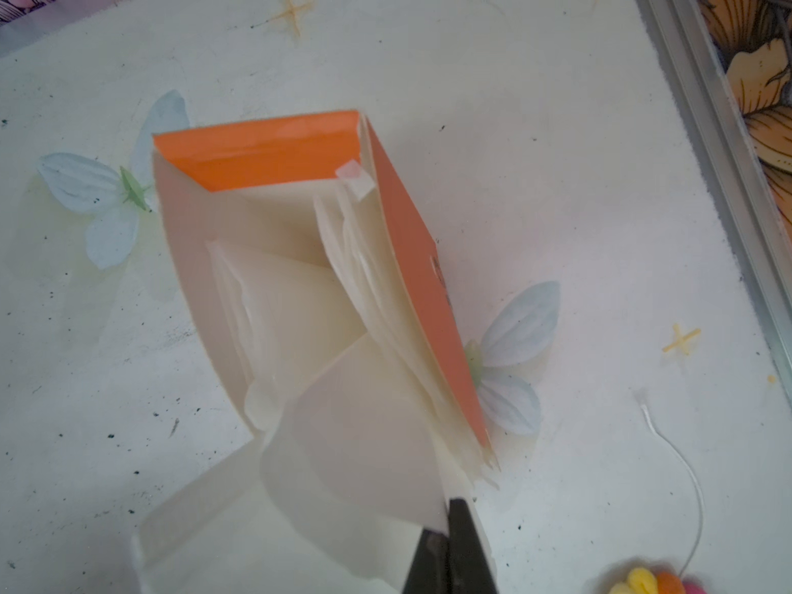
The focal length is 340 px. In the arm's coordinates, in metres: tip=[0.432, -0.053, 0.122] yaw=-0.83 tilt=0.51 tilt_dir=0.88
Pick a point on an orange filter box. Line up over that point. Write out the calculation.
Orange filter box: at (264, 148)
Spot straight below the gripper: (457, 419)
Error right in the picture ≈ -0.043 m
Error up in the picture ≈ 0.091 m
Picture right, in the arm's axes = (cos(yaw), sin(yaw)) = (cos(-0.83), sin(-0.83)) = (0.675, -0.738)
Picture up, in the arm's axes = (-sin(yaw), cos(yaw)) = (0.738, 0.675)
Move = error right · picture right + error up · picture up = -0.043 · (0.675, -0.738) + 0.091 · (0.738, 0.675) = (0.038, 0.093) m
New position = tip + move = (0.432, -0.053) + (0.038, 0.093) = (0.470, 0.040) m
Length of the move = √(0.038² + 0.093²) = 0.100 m
Lined up before moving (within 0.02 m)? 0.100 ≥ 0.02, so no
